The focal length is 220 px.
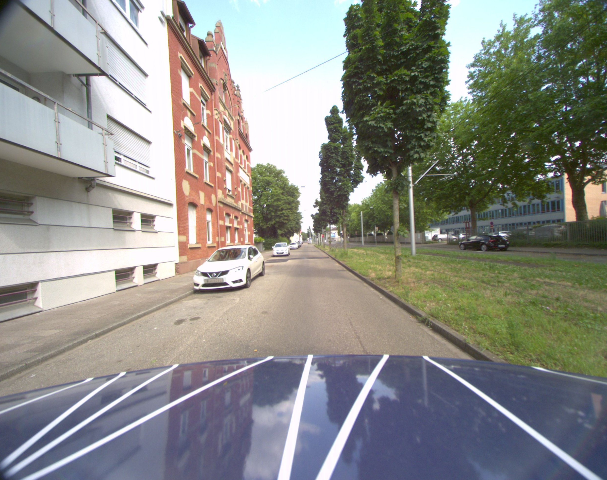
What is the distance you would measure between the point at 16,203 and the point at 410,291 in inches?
388

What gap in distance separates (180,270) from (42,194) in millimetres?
6126

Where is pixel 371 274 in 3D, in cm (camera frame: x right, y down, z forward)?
(291, 148, 939)

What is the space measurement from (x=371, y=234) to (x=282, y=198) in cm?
4173

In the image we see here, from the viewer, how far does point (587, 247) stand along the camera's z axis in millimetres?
15026

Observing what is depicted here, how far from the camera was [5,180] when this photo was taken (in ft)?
16.7

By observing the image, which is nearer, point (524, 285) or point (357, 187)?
point (524, 285)

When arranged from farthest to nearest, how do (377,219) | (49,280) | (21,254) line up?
(377,219), (49,280), (21,254)

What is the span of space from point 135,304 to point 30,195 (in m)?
3.48

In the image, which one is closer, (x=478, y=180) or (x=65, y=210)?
(x=65, y=210)

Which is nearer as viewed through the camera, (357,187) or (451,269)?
(451,269)

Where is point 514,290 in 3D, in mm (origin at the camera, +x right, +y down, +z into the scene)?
(5549, 1326, 5698)

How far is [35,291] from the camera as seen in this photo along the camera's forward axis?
5545 mm

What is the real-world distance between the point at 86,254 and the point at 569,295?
41.9 ft

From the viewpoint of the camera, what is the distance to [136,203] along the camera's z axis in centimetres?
884

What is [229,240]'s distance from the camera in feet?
61.7

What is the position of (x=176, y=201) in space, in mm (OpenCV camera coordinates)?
(-6289, -1909, 11379)

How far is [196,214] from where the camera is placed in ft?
44.3

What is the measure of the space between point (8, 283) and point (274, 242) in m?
38.8

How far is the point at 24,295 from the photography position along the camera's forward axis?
542 cm

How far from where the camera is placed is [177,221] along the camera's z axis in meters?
11.4

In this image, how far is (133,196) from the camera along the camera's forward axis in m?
8.56

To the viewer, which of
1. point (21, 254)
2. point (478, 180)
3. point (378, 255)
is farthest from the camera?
point (478, 180)
